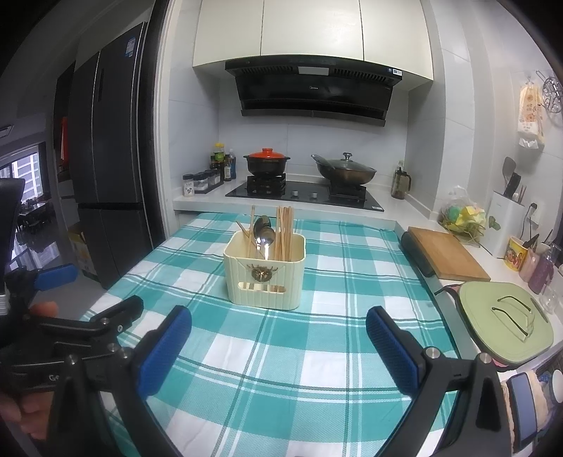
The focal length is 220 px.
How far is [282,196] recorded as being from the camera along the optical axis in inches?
39.73

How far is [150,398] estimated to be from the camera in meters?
0.233

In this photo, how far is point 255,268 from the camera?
0.401m

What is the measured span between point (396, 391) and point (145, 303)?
54.7cm

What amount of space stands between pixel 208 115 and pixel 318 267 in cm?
113.3

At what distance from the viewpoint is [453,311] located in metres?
0.344

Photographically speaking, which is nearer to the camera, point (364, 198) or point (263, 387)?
point (263, 387)

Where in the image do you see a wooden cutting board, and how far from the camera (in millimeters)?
[445, 253], 514 millimeters

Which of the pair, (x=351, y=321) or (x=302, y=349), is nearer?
(x=302, y=349)

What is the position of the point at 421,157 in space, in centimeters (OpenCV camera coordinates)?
(78.3, -46.7, 91.7)

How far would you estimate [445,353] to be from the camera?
0.302 m

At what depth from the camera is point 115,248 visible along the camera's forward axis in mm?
1116

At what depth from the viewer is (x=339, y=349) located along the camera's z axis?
354 millimetres

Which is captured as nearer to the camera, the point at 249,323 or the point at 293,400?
the point at 293,400

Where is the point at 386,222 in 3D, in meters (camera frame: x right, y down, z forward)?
(0.450, -0.085, 0.812)

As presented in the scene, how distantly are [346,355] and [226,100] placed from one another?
4.986ft

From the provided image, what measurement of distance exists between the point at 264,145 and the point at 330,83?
59.3 centimetres

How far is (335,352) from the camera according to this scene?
34.8cm
